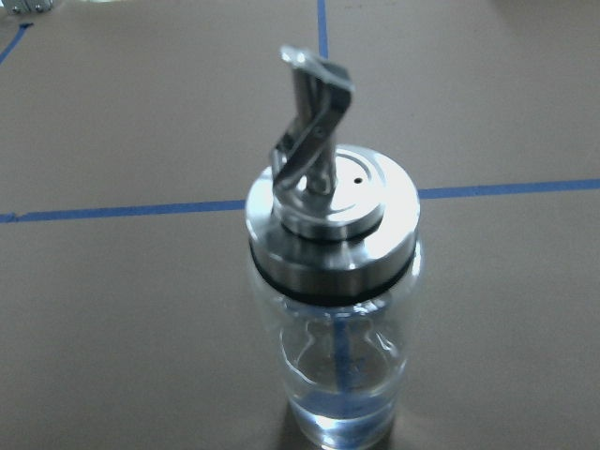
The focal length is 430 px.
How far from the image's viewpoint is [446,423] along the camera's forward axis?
0.779 ft

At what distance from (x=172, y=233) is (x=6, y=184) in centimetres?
17.9

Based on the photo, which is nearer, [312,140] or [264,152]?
[312,140]

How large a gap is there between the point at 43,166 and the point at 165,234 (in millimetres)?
160

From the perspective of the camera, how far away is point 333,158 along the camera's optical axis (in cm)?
11.1

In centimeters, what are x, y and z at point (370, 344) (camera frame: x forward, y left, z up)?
(14.9, -2.4, -4.1)

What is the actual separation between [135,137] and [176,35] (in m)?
0.195

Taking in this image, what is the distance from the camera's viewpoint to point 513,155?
1.193 feet

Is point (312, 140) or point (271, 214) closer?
point (312, 140)

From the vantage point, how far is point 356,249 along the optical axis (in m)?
0.114

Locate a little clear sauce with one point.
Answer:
(342, 408)

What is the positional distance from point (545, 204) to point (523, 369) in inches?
5.38

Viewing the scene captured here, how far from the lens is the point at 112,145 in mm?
413

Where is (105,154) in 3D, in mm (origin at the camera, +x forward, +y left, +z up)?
(406, 183, 65)

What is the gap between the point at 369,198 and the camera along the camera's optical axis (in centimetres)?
11.6

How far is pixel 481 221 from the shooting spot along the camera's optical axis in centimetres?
32.2

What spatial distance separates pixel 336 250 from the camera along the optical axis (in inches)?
4.48

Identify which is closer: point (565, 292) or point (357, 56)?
point (565, 292)
